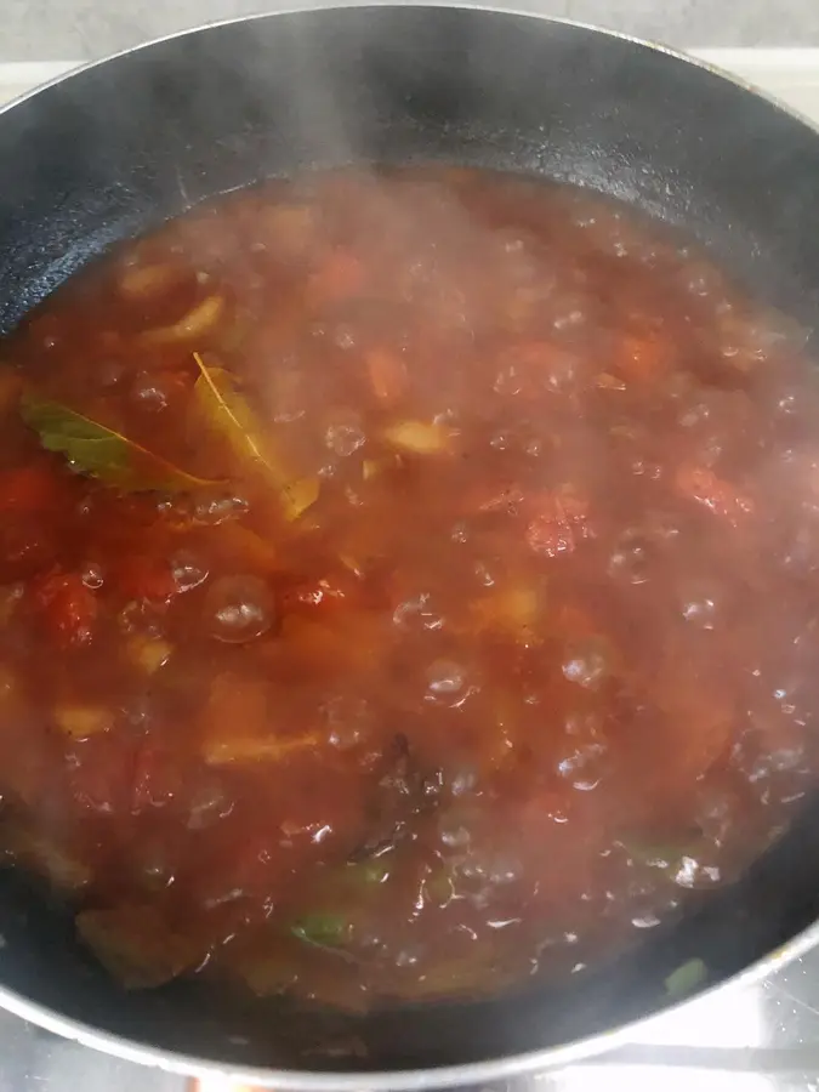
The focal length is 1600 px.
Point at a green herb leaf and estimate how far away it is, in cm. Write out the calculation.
Position in the image: (101, 449)
Endpoints: (21, 408), (212, 483)
Size in pixels = √((212 − 21)² + (483 − 408)²) = 205 px
Physical size ≈ 6.5 cm
Depth = focal length × physical size / size in pixels = 1600 × 6.5 / 205 = 50.7 cm
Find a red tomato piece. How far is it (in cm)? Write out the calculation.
Position in the image: (322, 592)
Endpoints: (282, 604), (359, 583)
Size in pixels = √((359 − 282)² + (604 − 583)²) = 80 px
Physical size ≈ 2.4 cm
Depth = focal length × physical size / size in pixels = 1600 × 2.4 / 80 = 48.0 cm
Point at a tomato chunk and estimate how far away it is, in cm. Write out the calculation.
Position in the image: (67, 608)
Endpoints: (50, 573), (84, 643)
Size in pixels = √((84 − 50)² + (643 − 573)²) = 78 px
Physical size ≈ 2.3 cm
Depth = focal length × physical size / size in pixels = 1600 × 2.3 / 78 = 47.2 cm
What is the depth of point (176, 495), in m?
0.492
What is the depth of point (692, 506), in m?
0.496
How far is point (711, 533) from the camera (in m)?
0.490
